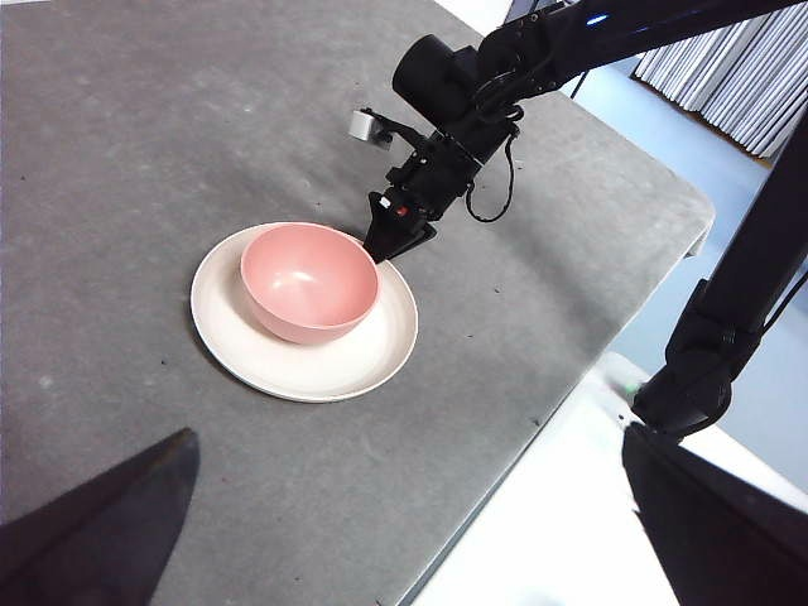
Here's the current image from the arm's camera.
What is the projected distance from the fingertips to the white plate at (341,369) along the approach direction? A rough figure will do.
0.35 meters
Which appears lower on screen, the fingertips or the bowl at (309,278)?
the fingertips
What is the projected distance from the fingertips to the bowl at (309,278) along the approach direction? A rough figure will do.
0.42 meters
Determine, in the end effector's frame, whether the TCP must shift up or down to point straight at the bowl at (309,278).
down
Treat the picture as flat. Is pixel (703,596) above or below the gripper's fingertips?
below
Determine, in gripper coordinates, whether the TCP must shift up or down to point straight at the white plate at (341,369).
down
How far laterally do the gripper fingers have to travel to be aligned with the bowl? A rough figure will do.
left: 0.10 meters
